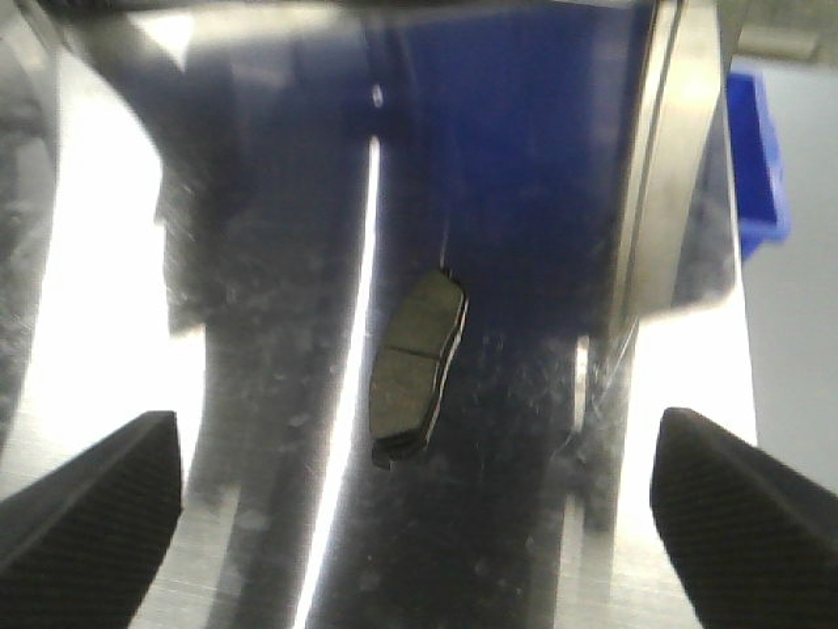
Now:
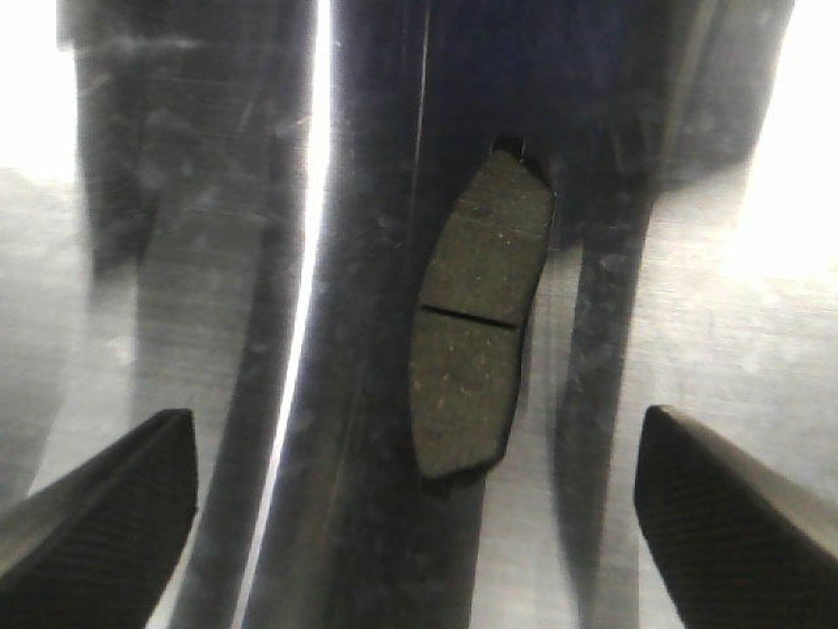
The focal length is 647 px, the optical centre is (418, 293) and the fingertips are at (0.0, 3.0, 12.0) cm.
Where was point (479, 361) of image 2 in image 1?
[413, 373]
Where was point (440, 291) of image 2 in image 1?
[393, 337]
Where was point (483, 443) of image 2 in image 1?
[411, 419]
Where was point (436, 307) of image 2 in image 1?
[390, 345]
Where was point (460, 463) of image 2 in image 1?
[396, 430]
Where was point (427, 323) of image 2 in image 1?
[384, 353]
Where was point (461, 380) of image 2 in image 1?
[401, 384]
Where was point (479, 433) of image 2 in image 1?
[409, 413]
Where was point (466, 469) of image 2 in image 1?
[400, 435]
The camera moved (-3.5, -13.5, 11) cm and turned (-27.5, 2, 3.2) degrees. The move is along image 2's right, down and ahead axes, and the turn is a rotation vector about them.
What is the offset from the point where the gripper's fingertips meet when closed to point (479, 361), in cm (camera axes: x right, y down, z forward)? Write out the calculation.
Same point in image 1: (413, 373)
Lens distortion: small
Corrected for the turn = (413, 373) rotated by (27.5, -2, -3.2) degrees = (385, 53)
Parallax in y = 53 - 361 = -308 px
Pixels from centre = 53 - 293 = -240 px
Depth = (focal length × move down - pixels from centre × move ahead) / parallax = (647 × (-13.5) - (-240) × 11) / (-308) = (-8734.5 - (-2640)) / (-308) = -6094.5 / (-308) = 19.8 cm
Right of the camera = (x - centre x) × depth / focal length = (479 - 418) × 19.8 / 647 = 1.9 cm
Down from the camera = (y - centre y) × depth / focal length = (361 - 293) × 19.8 / 647 = 2.1 cm
Offset = (right, down, depth) - fingertips = (1.9, 2.1, 19.8) - (0.0, 3.0, 12.0) = (1.9, -0.9, 7.8) cm
Between the fingers? no
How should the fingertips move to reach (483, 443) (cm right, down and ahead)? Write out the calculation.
Same point in image 1: (411, 419)
Lens distortion: small
Corrected for the turn = (411, 419) rotated by (27.5, -2, -3.2) degrees = (386, 103)
Parallax in y = 103 - 443 = -340 px
Pixels from centre = 103 - 293 = -190 px
Depth = (focal length × move down - pixels from centre × move ahead) / parallax = (647 × (-13.5) - (-190) × 11) / (-340) = (-8734.5 - (-2090)) / (-340) = -6644.5 / (-340) = 19.5 cm
Right of the camera = (x - centre x) × depth / focal length = (483 - 418) × 19.5 / 647 = 2.0 cm
Down from the camera = (y - centre y) × depth / focal length = (443 - 293) × 19.5 / 647 = 4.5 cm
Offset = (right, down, depth) - fingertips = (2.0, 4.5, 19.5) - (0.0, 3.0, 12.0) = (2.0, 1.5, 7.5) cm
Between the fingers? no
